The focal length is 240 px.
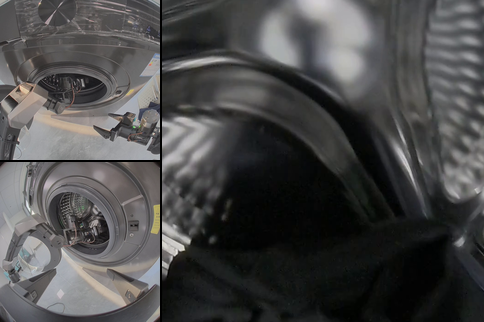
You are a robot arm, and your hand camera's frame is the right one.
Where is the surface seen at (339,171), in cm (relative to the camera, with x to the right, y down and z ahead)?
(1.2, 0.7, 17.6)

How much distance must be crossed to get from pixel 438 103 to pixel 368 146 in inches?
2.81

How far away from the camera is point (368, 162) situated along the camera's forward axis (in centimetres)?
18.4

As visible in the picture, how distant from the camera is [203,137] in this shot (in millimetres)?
166

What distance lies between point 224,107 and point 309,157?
6.9cm

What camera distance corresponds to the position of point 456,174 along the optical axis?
0.221 meters

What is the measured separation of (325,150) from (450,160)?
12.7 cm

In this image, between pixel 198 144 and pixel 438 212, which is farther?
pixel 438 212

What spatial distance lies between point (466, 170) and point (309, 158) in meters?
0.165

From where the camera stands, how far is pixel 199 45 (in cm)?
14.5

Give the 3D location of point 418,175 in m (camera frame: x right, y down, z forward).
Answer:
(0.084, 0.011, 0.201)

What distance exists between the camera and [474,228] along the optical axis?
0.232m

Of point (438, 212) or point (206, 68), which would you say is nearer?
point (206, 68)

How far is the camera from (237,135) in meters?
0.169

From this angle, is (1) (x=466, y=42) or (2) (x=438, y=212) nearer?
(1) (x=466, y=42)

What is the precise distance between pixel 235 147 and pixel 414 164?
14.2 centimetres

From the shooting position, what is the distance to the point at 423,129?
0.615ft

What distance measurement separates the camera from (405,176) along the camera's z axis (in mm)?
195

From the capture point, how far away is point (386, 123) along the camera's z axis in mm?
176

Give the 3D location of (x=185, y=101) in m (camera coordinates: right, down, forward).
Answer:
(-0.098, -0.045, 0.161)

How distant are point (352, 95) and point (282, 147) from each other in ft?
0.201
